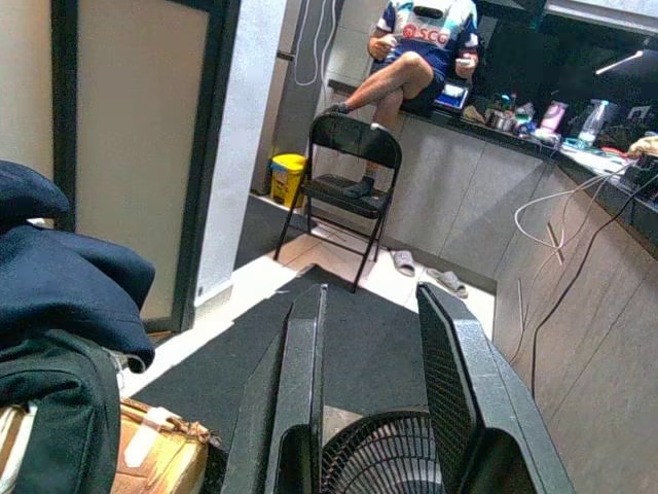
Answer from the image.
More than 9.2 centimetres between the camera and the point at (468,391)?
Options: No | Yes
No
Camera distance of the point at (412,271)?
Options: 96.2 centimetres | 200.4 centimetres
200.4 centimetres
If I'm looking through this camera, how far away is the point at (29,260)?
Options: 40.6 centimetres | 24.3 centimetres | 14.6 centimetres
24.3 centimetres
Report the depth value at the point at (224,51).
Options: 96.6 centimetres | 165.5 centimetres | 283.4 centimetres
96.6 centimetres
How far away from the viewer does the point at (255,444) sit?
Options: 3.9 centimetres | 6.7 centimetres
6.7 centimetres
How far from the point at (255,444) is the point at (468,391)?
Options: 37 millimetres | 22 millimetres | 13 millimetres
37 millimetres
